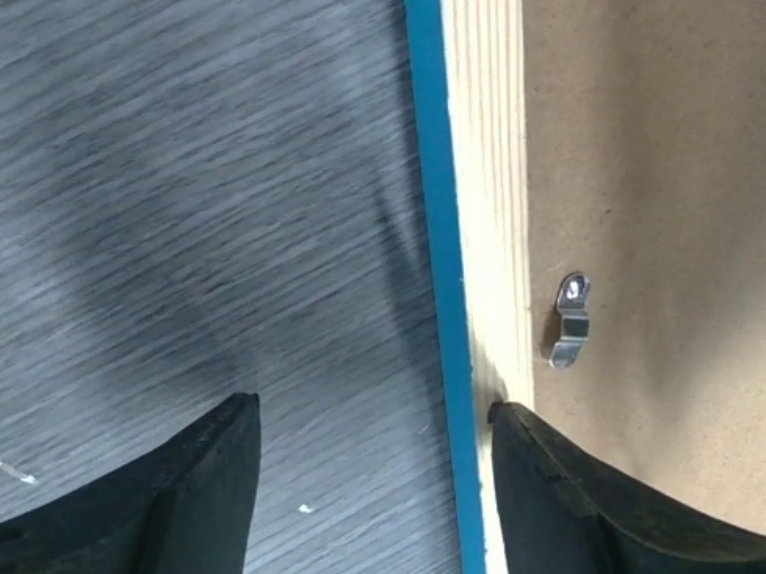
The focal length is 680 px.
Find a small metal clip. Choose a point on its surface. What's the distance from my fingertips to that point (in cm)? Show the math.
Where the fingertips would meet: pixel (373, 410), depth ≈ 14.9 cm
Small metal clip: pixel (572, 300), depth ≈ 15.9 cm
Forward = object depth − fingertip depth = 15.9 − 14.9 = 1.0 cm
Right of the fingertips ≈ 4.6 cm
Down from the fingertips ≈ -2.5 cm
Straight-line distance = √(forward² + right² + down²) = √(1.0² + 4.6² + (-2.5)²) = 5.3 cm
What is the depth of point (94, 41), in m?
0.117
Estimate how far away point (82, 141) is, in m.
0.123
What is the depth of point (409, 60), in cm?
13.3
